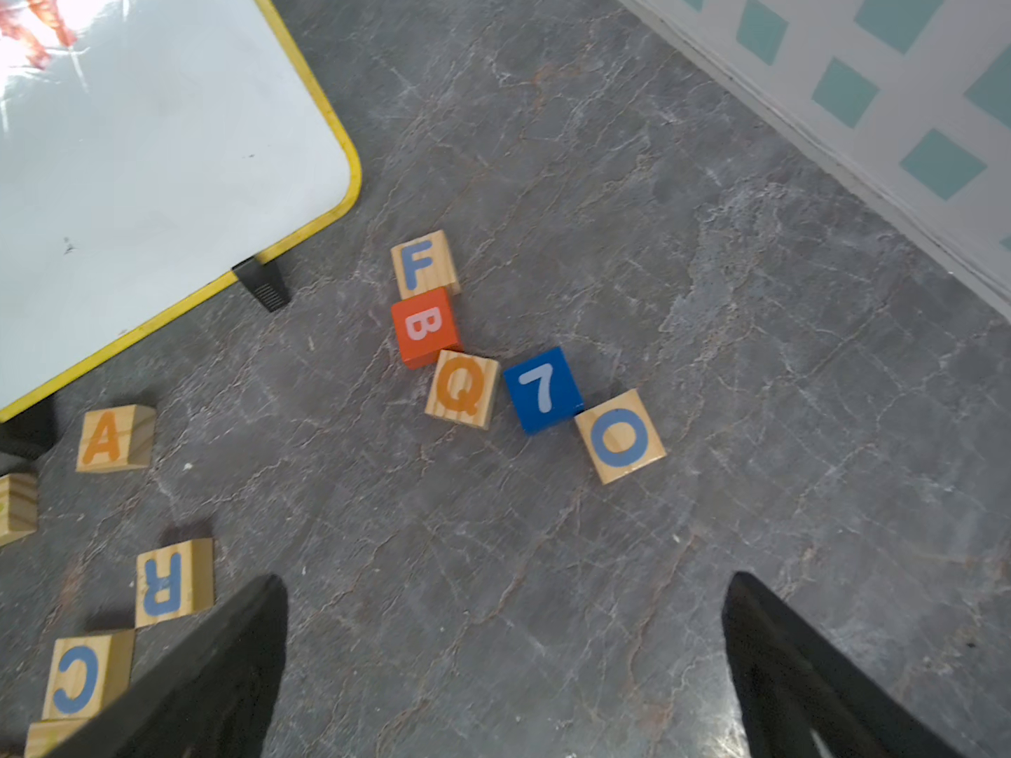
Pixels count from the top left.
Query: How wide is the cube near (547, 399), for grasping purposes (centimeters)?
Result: 3.0 cm.
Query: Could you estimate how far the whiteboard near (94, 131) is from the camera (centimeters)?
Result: 21.3 cm.
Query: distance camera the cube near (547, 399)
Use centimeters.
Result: 21.7 cm.
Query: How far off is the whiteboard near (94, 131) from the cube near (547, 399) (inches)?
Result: 9.3 in.
